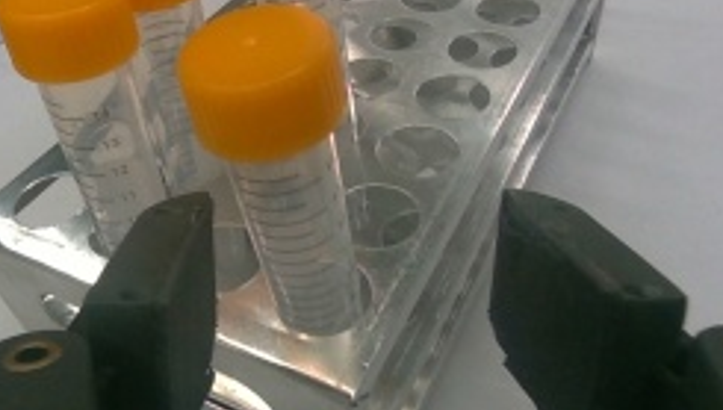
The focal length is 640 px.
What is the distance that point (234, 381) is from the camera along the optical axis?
0.126 metres

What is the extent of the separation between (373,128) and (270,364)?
0.067 meters

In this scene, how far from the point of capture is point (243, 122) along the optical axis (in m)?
0.072

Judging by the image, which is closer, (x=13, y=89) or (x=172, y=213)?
(x=172, y=213)

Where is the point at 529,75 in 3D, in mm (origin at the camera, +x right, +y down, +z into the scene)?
(44, -34, 175)

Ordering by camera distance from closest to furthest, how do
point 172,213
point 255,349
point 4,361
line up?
1. point 4,361
2. point 172,213
3. point 255,349

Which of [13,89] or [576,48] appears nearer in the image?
[576,48]

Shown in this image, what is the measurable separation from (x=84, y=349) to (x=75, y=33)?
0.052 m

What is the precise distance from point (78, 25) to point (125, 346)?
52 mm

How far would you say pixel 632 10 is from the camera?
340 mm

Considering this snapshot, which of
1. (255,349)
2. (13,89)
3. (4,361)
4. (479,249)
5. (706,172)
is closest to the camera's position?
(4,361)

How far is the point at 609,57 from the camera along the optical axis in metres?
0.311

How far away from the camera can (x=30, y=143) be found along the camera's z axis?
28.3 centimetres

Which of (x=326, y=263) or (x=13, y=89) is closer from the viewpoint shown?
(x=326, y=263)

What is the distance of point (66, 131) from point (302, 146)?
0.055m

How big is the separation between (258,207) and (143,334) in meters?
0.024

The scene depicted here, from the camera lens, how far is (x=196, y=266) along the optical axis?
0.086 meters

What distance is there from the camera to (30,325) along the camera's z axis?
0.162m

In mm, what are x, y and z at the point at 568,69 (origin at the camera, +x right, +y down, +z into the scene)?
(81, -53, 264)

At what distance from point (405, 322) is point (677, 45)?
0.255 m

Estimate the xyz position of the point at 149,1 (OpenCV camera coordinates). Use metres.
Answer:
(-0.037, -0.035, 0.111)

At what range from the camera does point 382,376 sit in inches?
4.69

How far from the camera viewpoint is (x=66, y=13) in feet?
0.309
